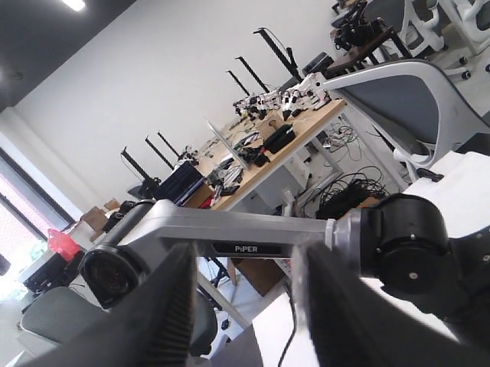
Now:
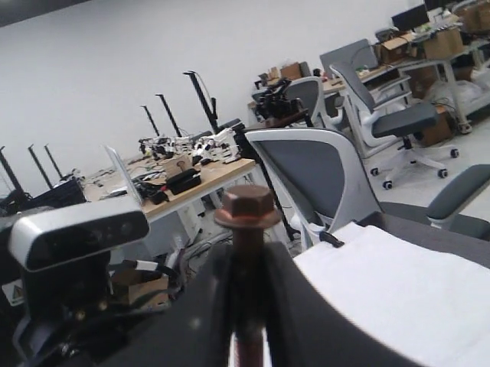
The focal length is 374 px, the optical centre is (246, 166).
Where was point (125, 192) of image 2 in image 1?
[232, 159]
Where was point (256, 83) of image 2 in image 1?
[334, 8]
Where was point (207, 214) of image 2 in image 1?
[313, 158]
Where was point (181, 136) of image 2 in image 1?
[268, 91]
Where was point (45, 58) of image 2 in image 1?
[134, 54]
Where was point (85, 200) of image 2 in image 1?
[201, 176]
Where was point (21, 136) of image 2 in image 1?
[137, 129]
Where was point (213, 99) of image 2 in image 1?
[288, 48]
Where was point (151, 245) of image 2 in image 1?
[268, 199]
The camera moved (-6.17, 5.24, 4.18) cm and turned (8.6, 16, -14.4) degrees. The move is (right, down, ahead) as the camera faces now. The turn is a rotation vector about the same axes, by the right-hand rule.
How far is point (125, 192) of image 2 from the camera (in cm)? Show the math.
Same point in image 1: (232, 159)
Lens distortion: small
Without the rotation = (232, 159) rotated by (-8.6, -16, 14.4) degrees = (119, 199)
Parallax in y = 199 - 192 = 7 px, too small to triangulate
Depth ~ 247.3 cm
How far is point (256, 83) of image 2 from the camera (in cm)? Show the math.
Same point in image 1: (334, 8)
Lens distortion: small
Without the rotation = (334, 8) rotated by (-8.6, -16, 14.4) degrees = (254, 87)
Parallax in y = 87 - 83 = 4 px, too small to triangulate
Depth ~ 501.0 cm
